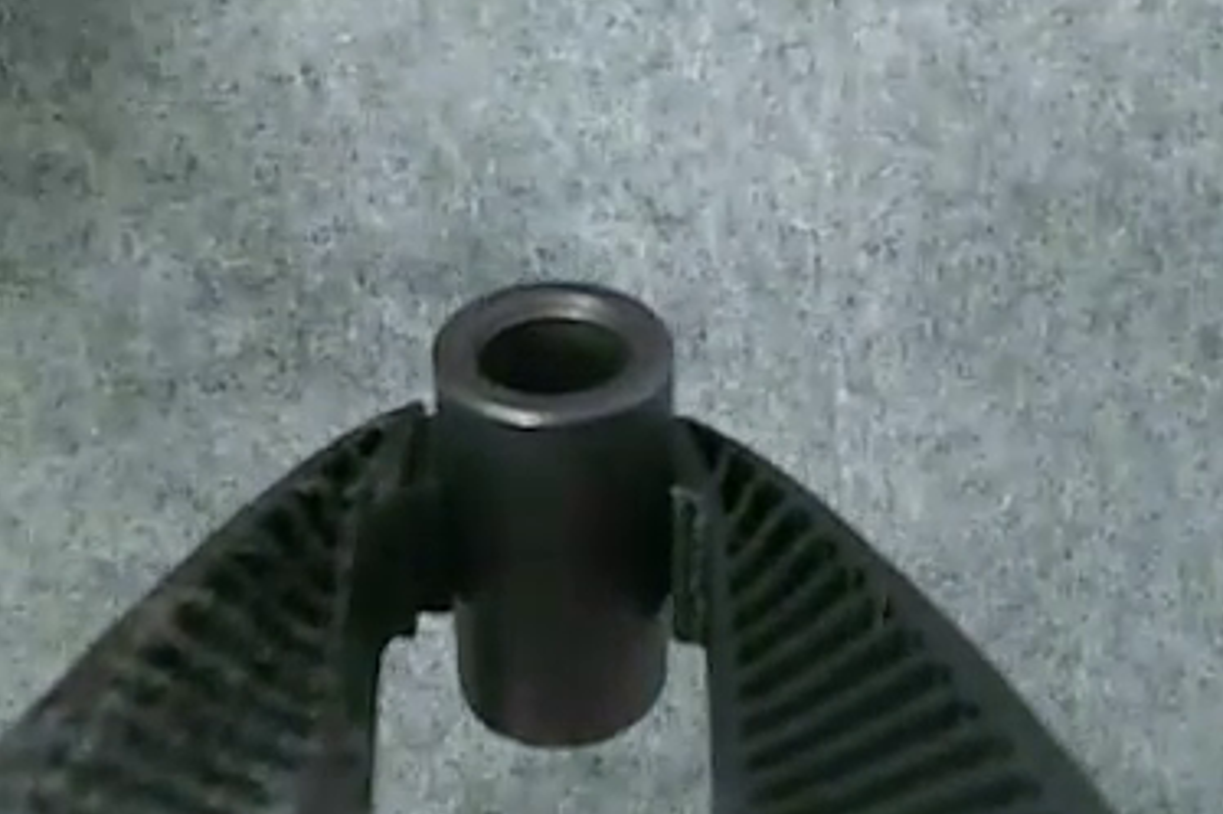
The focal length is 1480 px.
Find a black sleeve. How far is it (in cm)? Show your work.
Location: (554, 599)
Opposite edges: (555, 282), (565, 746)
Size in the image = sqrt((565 - 555)^2 + (746 - 282)^2) = 464 px
Real size: about 4.2 cm
Distance from the camera = focal length * real size / size in the image = 1480 * 4.2 / 464 = 13.4 cm
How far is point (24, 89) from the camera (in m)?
0.267
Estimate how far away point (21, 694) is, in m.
0.252
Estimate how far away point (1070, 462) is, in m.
0.276
